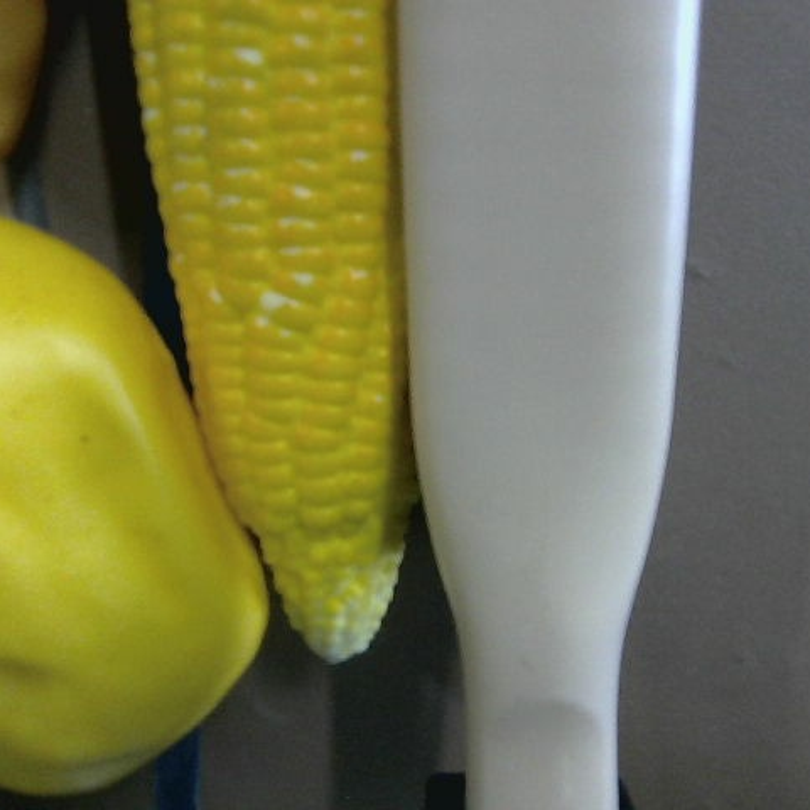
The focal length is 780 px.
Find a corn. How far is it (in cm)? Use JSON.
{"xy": [264, 93], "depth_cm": 10.8}
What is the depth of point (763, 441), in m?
0.18
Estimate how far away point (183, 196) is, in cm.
11.6
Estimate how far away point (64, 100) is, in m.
0.14
